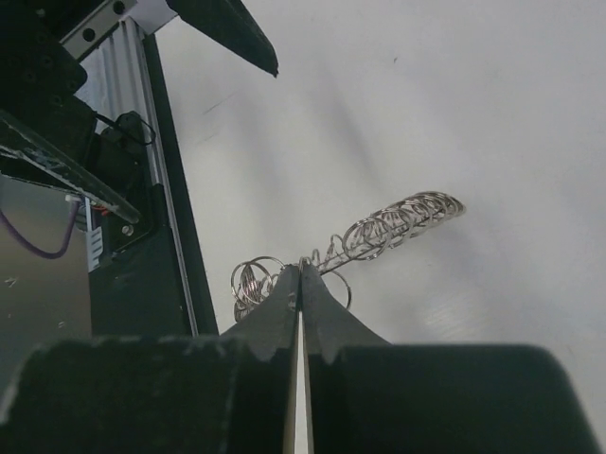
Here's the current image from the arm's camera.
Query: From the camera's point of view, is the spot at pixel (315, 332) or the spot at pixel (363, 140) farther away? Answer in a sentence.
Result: Depth comparison of the spot at pixel (363, 140) and the spot at pixel (315, 332): the farther is the spot at pixel (363, 140).
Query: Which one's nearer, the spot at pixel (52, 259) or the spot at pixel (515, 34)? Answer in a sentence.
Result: Of the spot at pixel (52, 259) and the spot at pixel (515, 34), the lower depth value goes to the spot at pixel (515, 34).
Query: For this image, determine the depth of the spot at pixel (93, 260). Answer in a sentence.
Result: By my estimate, the spot at pixel (93, 260) is 18.2 inches from the camera.
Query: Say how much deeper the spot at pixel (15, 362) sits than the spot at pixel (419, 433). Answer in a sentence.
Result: The range offset of the spot at pixel (15, 362) beyond the spot at pixel (419, 433) is 17.2 inches.
